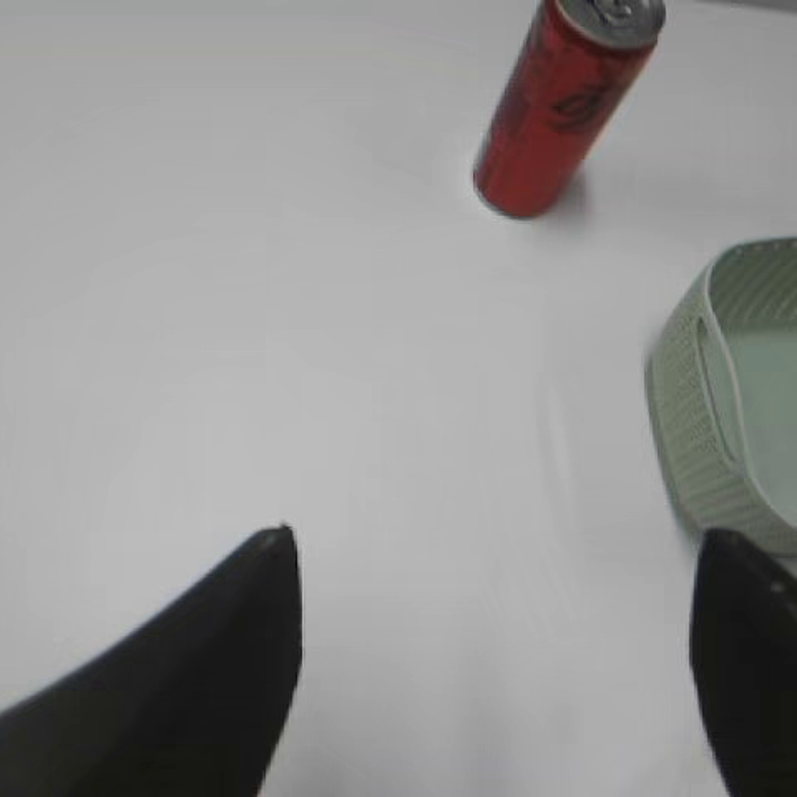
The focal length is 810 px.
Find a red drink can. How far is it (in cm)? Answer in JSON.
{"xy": [586, 48], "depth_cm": 35.7}
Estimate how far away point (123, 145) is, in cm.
43.7
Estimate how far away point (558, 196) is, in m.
0.48
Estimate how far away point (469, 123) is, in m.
0.50
